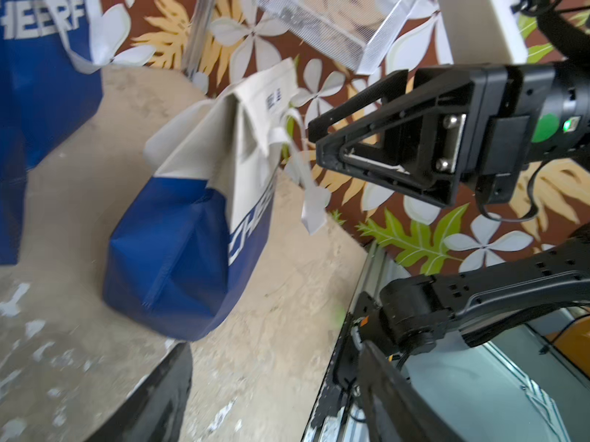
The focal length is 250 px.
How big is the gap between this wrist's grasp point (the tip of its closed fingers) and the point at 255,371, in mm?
254

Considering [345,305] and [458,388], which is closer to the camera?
[345,305]

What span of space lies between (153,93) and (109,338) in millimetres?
515

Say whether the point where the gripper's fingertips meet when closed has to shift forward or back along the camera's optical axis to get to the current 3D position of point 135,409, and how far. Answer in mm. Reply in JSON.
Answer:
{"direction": "back", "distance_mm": 34}

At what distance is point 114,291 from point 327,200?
567 millimetres

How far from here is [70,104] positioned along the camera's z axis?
30.5 cm

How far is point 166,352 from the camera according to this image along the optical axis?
267mm

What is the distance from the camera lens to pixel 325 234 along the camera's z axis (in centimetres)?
58.3

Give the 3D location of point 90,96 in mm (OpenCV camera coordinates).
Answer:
(-297, -170, 337)

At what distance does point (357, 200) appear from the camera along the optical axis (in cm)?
67.6

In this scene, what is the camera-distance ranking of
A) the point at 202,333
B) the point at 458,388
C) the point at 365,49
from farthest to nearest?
1. the point at 458,388
2. the point at 365,49
3. the point at 202,333

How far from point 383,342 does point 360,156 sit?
30.2 centimetres

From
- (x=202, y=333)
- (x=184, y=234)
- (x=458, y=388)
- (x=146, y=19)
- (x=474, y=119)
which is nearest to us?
(x=474, y=119)

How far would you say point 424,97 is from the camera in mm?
128

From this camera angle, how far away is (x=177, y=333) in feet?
0.86

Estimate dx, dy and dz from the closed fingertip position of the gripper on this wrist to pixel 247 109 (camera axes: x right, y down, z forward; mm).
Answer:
(-22, -112, 51)

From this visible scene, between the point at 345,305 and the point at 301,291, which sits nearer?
the point at 301,291

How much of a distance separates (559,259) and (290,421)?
1.289ft

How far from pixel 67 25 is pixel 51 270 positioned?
26.2cm

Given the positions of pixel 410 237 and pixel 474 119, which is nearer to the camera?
pixel 474 119

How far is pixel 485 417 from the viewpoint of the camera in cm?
50.7

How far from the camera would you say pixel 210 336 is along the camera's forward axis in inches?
11.97

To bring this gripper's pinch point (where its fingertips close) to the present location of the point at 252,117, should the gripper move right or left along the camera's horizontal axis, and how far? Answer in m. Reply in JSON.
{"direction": "left", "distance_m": 0.020}

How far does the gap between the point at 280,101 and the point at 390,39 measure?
0.43 meters

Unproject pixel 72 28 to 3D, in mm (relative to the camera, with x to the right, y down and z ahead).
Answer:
(-262, -212, 270)

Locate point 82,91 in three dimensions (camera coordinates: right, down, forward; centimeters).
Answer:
(-29.0, -16.5, 31.4)

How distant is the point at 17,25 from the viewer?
211 millimetres
